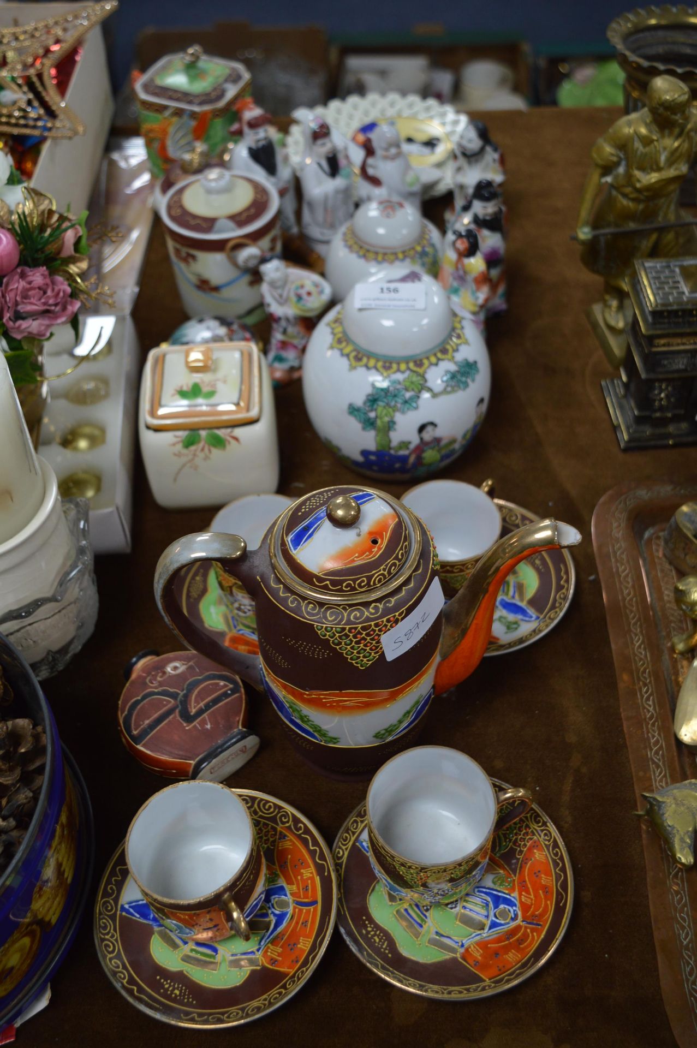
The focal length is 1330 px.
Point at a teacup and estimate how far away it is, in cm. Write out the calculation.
Pixel: (197, 859)
Opposite edges: (172, 786), (224, 937)
Span in the image = sqrt((224 - 172)^2 + (937 - 786)^2) = 160 px
True span: about 7.5 cm
Distance from the camera = focal length * true span / span in the image = 1330 * 7.5 / 160 = 62.3 cm
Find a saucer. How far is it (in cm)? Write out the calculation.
Pixel: (228, 960)
Opposite edges: (118, 987), (333, 874)
Span in the image = sqrt((333 - 118)^2 + (987 - 874)^2) = 243 px
True span: about 11.3 cm
Distance from the camera = focal length * true span / span in the image = 1330 * 11.3 / 243 = 61.8 cm
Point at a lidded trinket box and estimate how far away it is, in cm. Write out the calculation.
Pixel: (208, 423)
Opposite edges: (206, 346), (210, 505)
Span in the image = sqrt((210 - 206)^2 + (505 - 346)^2) = 159 px
True span: about 9.4 cm
Distance from the camera = focal length * true span / span in the image = 1330 * 9.4 / 159 = 78.6 cm
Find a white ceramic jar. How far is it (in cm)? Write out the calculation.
Pixel: (397, 381)
Opposite edges: (382, 478), (412, 271)
Span in the image = sqrt((412 - 382)^2 + (478 - 271)^2) = 209 px
True span: about 12.1 cm
Distance from the camera = focal length * true span / span in the image = 1330 * 12.1 / 209 = 77.0 cm
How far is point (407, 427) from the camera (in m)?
0.767
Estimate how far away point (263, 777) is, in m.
0.688
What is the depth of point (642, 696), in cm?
69.4
